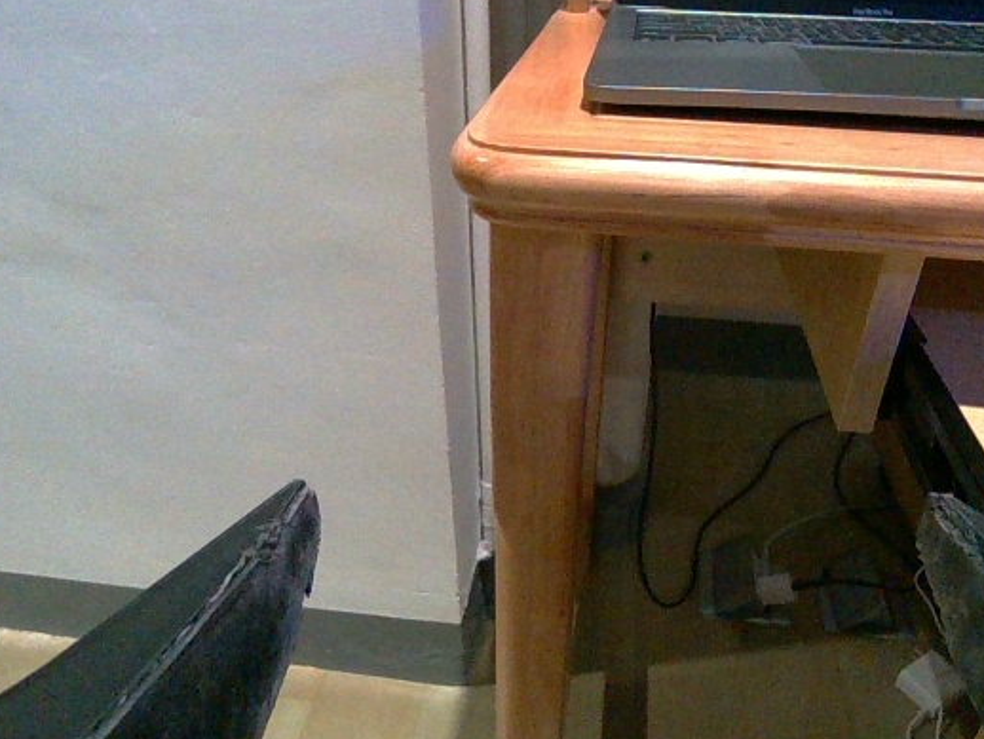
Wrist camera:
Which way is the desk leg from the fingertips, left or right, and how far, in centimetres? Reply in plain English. The arm's lateral step to align the jaws with the desk leg is 0.9cm to the left.
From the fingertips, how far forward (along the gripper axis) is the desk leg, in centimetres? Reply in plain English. For the fingertips to be even with the desk leg, the arm must advance 18.3cm.
